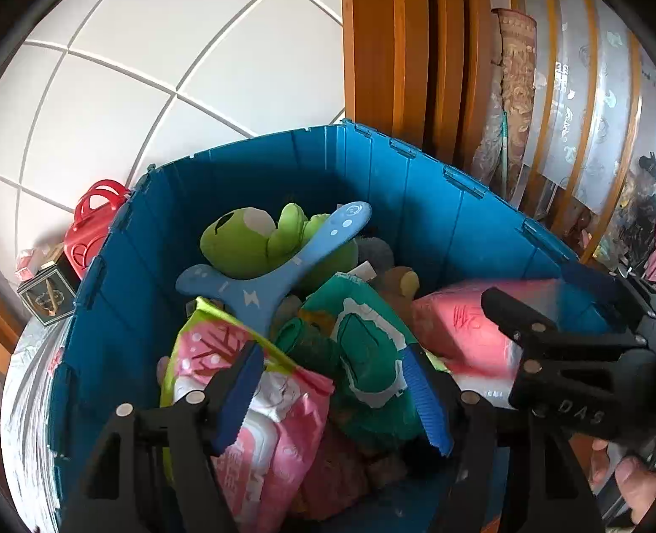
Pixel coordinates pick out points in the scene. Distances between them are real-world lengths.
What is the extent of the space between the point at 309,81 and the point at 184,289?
1.989 ft

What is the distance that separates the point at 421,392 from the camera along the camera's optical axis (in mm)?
83

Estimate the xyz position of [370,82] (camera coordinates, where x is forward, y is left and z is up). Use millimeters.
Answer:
(524, -103, 463)

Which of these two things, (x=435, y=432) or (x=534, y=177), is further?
(x=534, y=177)

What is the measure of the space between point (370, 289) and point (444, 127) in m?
0.688

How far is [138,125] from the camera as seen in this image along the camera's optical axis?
1.483 feet

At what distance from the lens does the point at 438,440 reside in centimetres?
6.1

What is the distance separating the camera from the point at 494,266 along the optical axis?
224 millimetres

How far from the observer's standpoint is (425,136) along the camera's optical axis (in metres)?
0.668

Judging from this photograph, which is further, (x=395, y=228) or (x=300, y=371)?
(x=395, y=228)

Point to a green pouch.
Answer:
(365, 353)

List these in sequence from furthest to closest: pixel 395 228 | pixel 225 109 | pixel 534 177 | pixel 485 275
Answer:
pixel 534 177
pixel 225 109
pixel 395 228
pixel 485 275

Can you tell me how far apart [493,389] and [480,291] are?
80mm

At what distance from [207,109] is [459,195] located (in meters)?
0.612

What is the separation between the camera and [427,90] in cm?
53.7

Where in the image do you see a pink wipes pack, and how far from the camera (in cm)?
(264, 429), 9.8 cm

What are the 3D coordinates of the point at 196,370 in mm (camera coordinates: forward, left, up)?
(116, 70, -54)

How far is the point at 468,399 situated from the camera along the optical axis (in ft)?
0.216

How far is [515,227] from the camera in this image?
191mm
